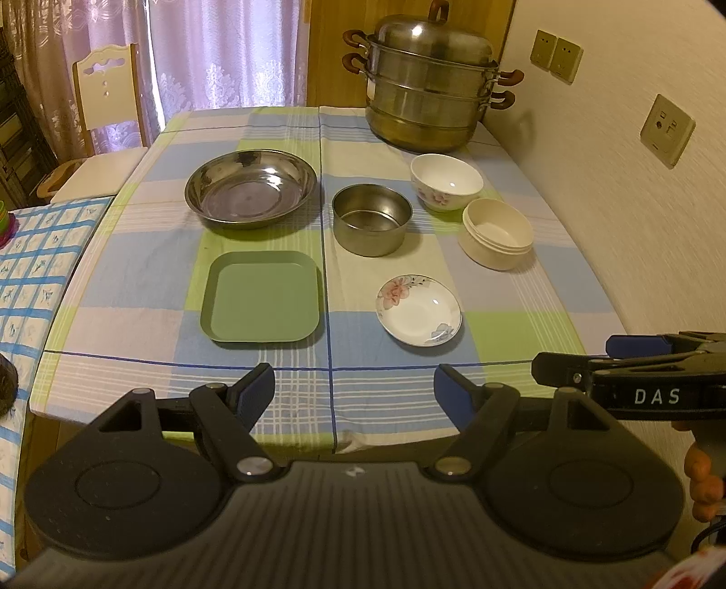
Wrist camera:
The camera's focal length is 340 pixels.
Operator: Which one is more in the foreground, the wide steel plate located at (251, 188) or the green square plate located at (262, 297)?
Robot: The green square plate.
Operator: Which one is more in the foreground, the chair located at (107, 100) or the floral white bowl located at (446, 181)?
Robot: The floral white bowl.
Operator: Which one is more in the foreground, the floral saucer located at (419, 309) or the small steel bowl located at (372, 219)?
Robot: The floral saucer.
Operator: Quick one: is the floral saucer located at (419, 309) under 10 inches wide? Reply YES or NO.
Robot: YES.
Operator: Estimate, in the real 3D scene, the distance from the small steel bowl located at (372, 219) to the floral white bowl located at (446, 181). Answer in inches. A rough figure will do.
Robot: ~6 inches.
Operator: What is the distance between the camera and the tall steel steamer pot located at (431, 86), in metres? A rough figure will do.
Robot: ~0.55 metres.
